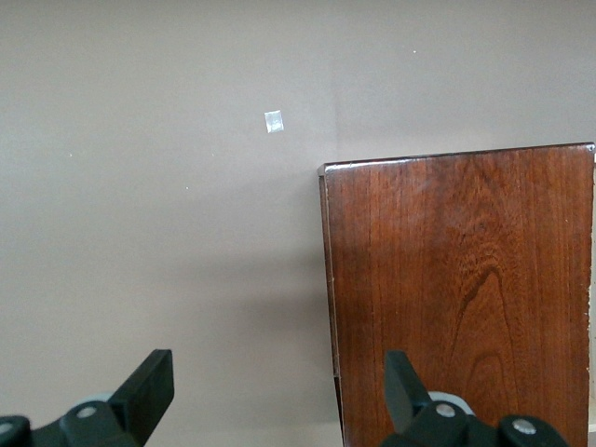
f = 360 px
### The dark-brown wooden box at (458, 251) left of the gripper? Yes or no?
No

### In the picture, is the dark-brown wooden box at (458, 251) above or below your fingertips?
Above

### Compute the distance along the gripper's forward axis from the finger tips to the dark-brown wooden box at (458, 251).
18.7 centimeters

